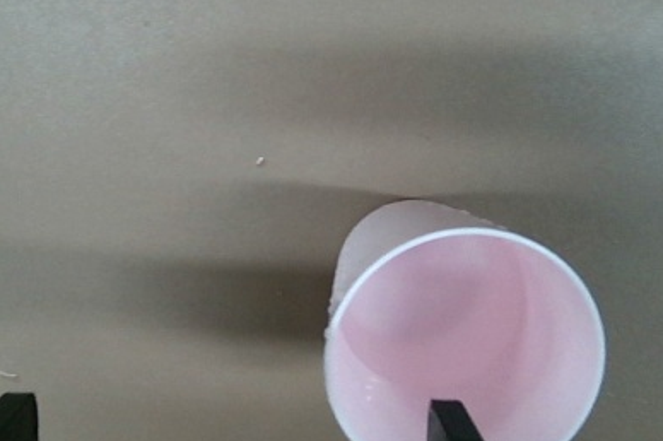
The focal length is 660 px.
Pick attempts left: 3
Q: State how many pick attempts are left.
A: There are 3 pick attempts left.
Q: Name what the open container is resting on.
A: a plain greyish-brown surface
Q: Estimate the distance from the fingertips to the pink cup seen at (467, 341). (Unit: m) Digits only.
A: 0.121
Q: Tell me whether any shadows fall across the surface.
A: Yes, there are soft dark shadows across it.
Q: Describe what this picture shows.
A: A pink cup with a pale rim sits on a plain greyish-brown surface with soft shadows and a couple of tiny pale specks, and dark gripper tips show at the bottom edge.
